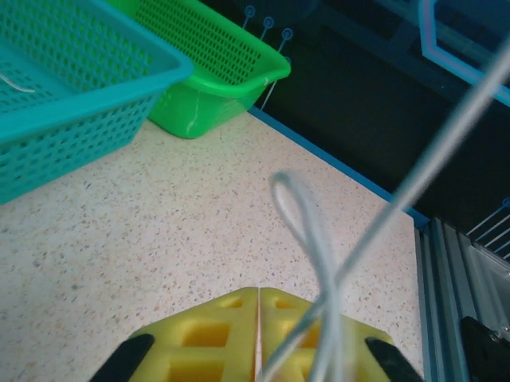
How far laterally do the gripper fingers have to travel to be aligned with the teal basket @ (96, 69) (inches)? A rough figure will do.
left 7
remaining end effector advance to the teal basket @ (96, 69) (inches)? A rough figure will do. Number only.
11
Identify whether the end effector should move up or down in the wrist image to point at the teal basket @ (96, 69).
up
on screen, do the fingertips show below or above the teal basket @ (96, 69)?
below
